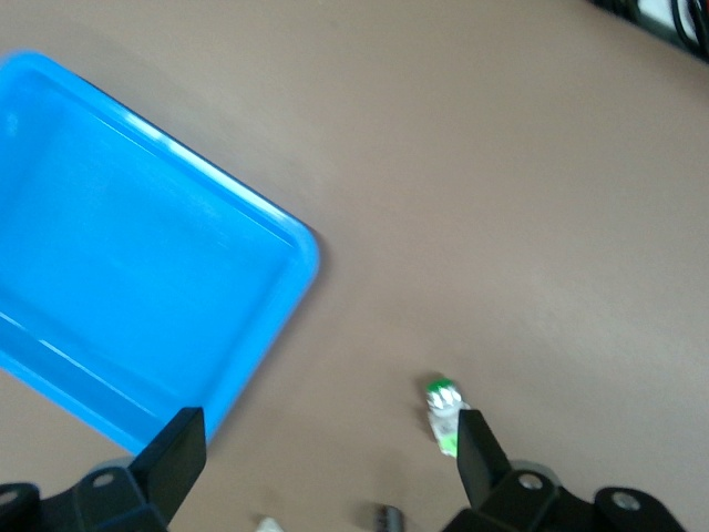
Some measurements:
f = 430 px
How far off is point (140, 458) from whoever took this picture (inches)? roughly 4.6 inches
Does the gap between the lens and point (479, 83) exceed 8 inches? yes
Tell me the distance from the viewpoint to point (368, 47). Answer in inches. roughly 15.0 inches
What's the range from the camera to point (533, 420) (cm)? roughly 40.1 centimetres
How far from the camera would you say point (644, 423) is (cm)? roughly 39.6 centimetres
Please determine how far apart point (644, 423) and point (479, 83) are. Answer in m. roughly 0.348 metres
